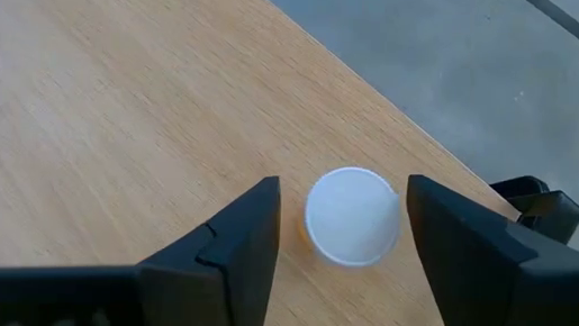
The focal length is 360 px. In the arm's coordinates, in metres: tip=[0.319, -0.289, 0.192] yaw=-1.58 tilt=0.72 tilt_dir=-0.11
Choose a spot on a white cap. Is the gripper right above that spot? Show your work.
White cap: at (352, 216)
Where the gripper would land: (351, 189)
Gap right in the picture ≈ -0.002 m
Gap up in the picture ≈ -0.009 m
Picture right, in the arm's axes = (cos(yaw), sin(yaw)) = (cos(-1.58), sin(-1.58)) = (-0.009, -1.000)
Picture up, in the arm's axes = (-sin(yaw), cos(yaw)) = (1.000, -0.009)
Move = gap right · picture right + gap up · picture up = -0.002 · (-0.009, -1.000) + (-0.009) · (1.000, -0.009) = (-0.009, 0.002) m
Goal = tip + move = (0.319, -0.289) + (-0.009, 0.002) = (0.310, -0.287) m
Distance to move = √((-0.009)² + 0.002²) = 0.009 m
Lined up (within 0.02 m)? 0.009 < 0.02, so yes
